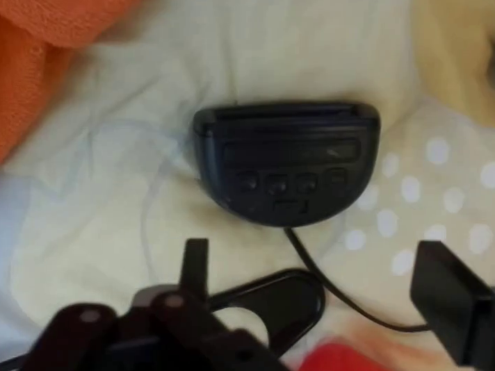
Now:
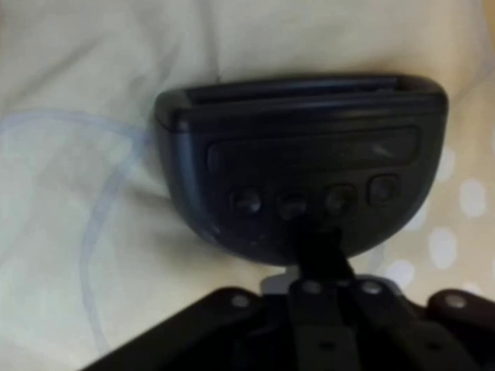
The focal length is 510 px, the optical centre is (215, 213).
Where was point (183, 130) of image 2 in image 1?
[209, 136]
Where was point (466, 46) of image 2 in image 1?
[405, 86]
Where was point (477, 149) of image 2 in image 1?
[413, 156]
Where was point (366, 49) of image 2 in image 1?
[334, 87]
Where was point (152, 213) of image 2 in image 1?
[189, 189]
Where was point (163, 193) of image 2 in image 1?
[196, 176]
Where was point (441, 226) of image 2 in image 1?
[387, 208]
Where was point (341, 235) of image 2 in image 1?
[307, 206]
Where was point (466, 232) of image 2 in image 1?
[404, 213]
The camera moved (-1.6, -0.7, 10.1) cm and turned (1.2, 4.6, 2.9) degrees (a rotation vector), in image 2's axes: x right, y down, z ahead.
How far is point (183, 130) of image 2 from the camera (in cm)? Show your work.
Match in image 1: (209, 136)
Lens distortion: small
With the camera's turn undone = (209, 136) rotated by (-1.2, -4.6, -2.9) degrees = (164, 148)
Shift in x = 164 − 183 = -19 px
Pixels from centre = 164 − 215 = -51 px
Depth = (focal length × move right − pixels from centre × move ahead) ÷ shift = (510 × (-1.6) − (-51) × 10.1) ÷ (-19) = (-816 − (-515.1)) ÷ (-19) = -300.9 ÷ (-19) = 15.8 cm
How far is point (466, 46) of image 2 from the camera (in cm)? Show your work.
Match in image 1: (405, 86)
Lens distortion: small
With the camera's turn undone = (405, 86) rotated by (-1.2, -4.6, -2.9) degrees = (353, 92)
Shift in x = 353 − 466 = -113 px
Pixels from centre = 353 − 215 = 138 px
Depth = (focal length × move right − pixels from centre × move ahead) ÷ shift = (510 × (-1.6) − 138 × 10.1) ÷ (-113) = (-816 − 1393.8) ÷ (-113) = -2209.8 ÷ (-113) = 19.6 cm
